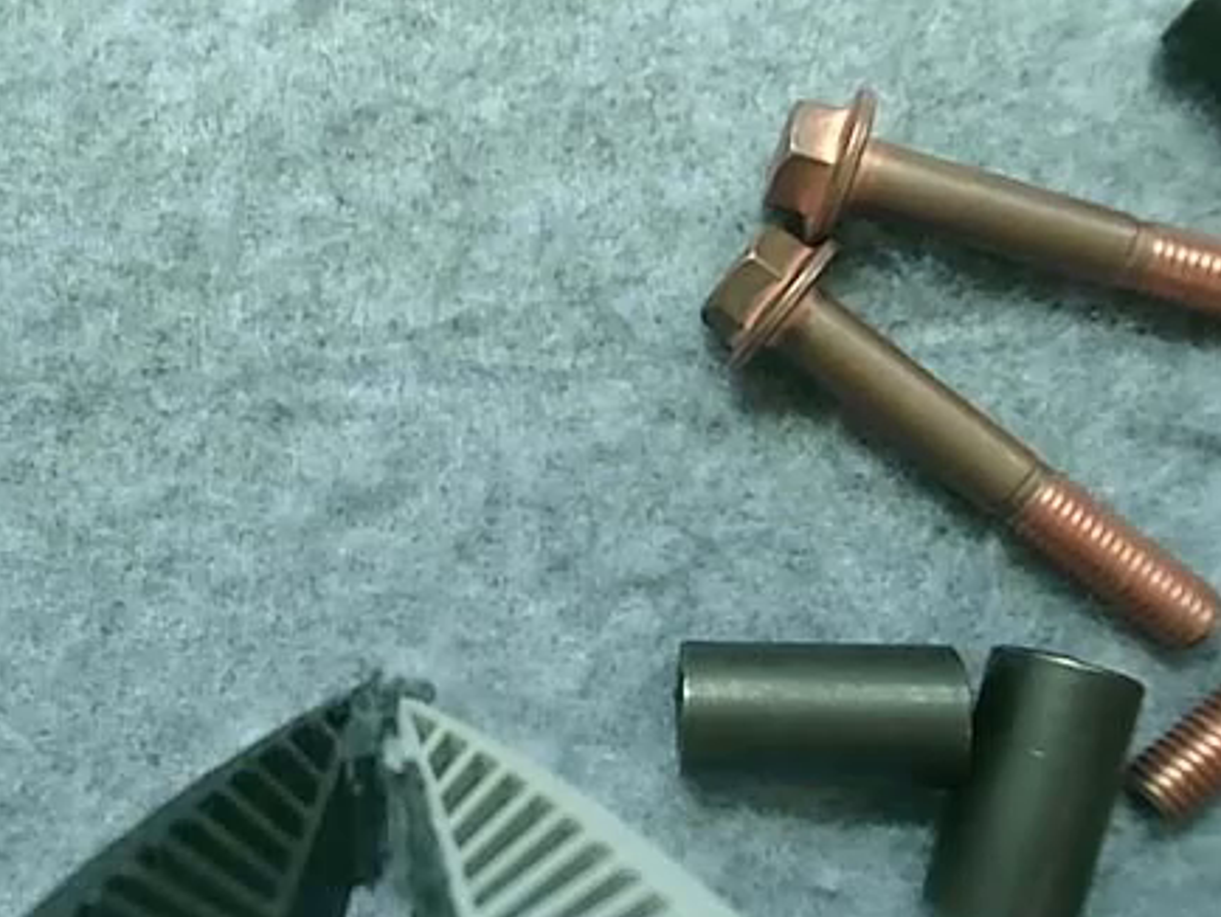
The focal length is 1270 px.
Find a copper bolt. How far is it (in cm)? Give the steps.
Pixel: (766, 302)
Opposite edges: (738, 264), (1152, 637)
Size in pixels = √((1152 − 738)² + (637 − 264)²) = 557 px
True size ≈ 7.1 cm
Distance from the camera = focal length × true size / size in pixels = 1270 × 7.1 / 557 = 16.2 cm
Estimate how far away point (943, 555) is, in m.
0.169
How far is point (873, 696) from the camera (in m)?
0.154
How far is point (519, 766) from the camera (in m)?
0.117
